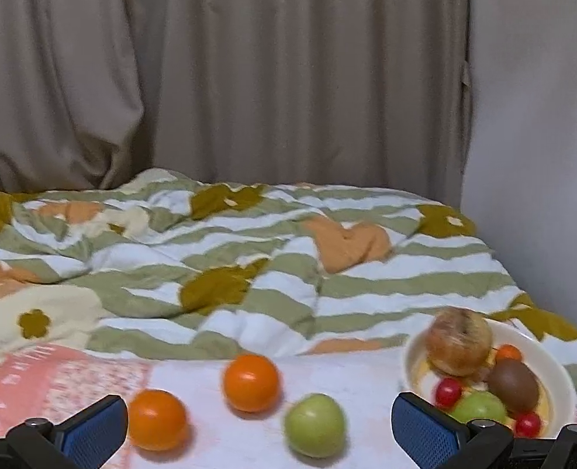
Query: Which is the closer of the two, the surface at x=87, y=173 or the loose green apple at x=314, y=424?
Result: loose green apple at x=314, y=424
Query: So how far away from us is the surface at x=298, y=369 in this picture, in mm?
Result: 444
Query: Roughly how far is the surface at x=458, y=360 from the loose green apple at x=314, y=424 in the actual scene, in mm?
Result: 168
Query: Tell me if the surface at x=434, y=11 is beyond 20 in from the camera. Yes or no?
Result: yes
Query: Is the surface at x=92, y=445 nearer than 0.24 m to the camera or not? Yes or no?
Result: yes
